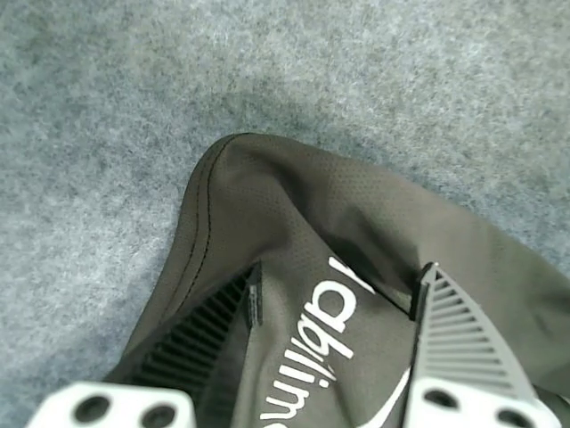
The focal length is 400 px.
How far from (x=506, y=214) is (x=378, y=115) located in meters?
0.07

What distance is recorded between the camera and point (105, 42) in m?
0.15

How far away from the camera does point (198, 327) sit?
0.323 ft

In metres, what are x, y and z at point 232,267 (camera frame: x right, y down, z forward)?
(-0.017, 0.021, 0.148)

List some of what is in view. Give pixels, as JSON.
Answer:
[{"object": "printed letters", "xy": [324, 353]}]

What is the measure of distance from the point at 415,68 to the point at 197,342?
13.6cm

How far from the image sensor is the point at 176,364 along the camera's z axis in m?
0.09

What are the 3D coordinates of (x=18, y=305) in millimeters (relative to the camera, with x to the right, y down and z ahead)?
(-100, 37, 157)

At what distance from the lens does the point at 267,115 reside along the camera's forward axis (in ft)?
0.52

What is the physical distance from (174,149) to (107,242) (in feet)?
0.15

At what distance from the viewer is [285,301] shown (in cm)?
14.5

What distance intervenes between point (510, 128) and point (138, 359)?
0.17m

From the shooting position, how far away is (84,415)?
71mm

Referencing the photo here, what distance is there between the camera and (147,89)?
0.506 ft

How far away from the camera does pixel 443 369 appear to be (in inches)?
3.27

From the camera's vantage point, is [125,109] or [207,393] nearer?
[207,393]

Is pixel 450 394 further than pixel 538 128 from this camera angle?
No
